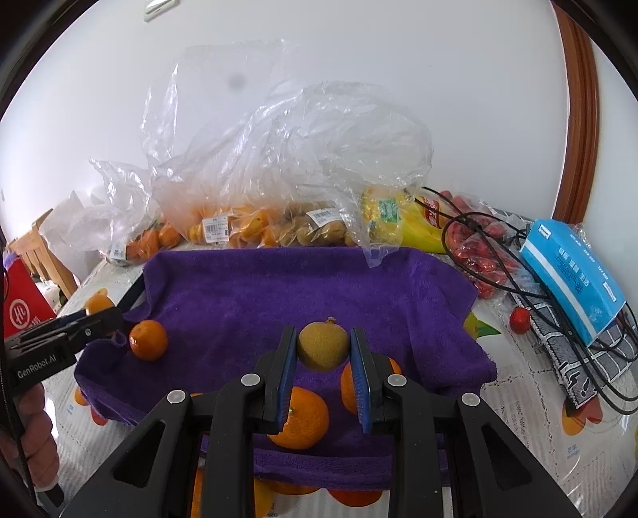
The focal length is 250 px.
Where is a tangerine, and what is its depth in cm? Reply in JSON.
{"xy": [147, 338], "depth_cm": 17.2}
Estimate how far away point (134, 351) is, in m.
0.168
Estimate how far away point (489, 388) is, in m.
0.150
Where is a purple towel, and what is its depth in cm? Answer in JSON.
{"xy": [224, 306], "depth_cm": 24.0}
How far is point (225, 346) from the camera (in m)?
0.200
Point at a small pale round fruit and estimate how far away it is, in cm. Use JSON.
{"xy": [324, 342], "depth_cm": 10.5}
